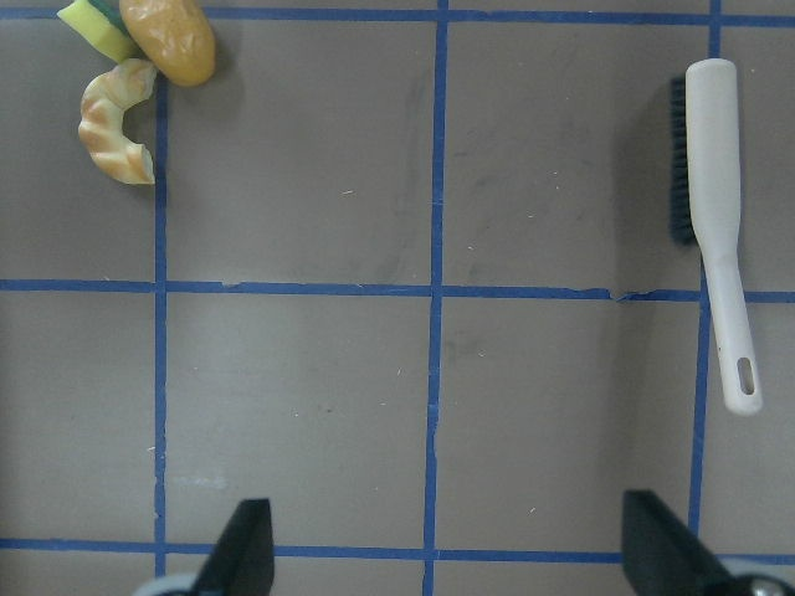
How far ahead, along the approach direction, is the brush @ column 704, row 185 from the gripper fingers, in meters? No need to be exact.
0.30
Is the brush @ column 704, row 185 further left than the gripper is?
no
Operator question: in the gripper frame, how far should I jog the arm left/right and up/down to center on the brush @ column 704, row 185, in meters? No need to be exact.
right by 0.22, then up by 0.12
